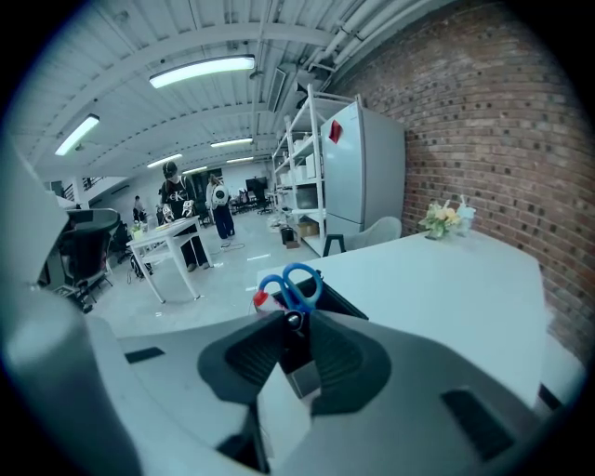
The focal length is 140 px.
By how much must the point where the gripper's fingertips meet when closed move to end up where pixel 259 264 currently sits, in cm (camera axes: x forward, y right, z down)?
(181.5, -53.4, 29.4)

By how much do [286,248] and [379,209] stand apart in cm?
160.0

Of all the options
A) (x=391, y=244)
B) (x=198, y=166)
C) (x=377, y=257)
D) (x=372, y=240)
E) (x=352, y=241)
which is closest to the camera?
(x=377, y=257)

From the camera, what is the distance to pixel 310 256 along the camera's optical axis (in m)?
2.01

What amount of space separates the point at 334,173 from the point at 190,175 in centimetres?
589.3

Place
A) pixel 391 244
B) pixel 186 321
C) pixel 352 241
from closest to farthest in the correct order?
1. pixel 391 244
2. pixel 352 241
3. pixel 186 321

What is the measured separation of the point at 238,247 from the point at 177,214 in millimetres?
1222

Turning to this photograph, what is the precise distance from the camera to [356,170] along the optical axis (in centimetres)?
87.0

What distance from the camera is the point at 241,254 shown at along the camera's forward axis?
2.27m

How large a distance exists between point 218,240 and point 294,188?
219.2 centimetres

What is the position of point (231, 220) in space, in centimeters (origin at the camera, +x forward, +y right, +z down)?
(317.8, -159.5, -45.9)

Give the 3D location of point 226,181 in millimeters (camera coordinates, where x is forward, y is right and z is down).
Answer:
(4450, -2543, -2058)

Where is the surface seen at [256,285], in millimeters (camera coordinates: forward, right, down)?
(1497, -472, 516)

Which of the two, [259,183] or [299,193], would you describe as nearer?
[299,193]

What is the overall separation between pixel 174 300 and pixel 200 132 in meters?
4.14

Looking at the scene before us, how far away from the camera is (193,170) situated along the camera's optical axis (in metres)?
4.31

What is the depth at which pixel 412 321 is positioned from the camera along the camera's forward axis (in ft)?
0.69

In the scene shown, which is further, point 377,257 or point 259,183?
point 259,183

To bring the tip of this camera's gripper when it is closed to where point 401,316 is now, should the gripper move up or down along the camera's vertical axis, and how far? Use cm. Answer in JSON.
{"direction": "down", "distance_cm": 10.3}

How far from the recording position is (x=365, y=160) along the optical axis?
815 millimetres

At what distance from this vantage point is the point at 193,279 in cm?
167.5

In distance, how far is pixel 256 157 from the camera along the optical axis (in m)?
4.53

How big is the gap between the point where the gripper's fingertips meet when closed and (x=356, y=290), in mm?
267

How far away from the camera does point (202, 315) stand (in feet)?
3.61

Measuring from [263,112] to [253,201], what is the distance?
2.88 metres

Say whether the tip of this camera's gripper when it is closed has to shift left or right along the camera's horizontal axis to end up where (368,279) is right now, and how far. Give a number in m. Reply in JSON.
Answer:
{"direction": "right", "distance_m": 0.195}

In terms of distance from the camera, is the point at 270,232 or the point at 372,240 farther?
the point at 270,232
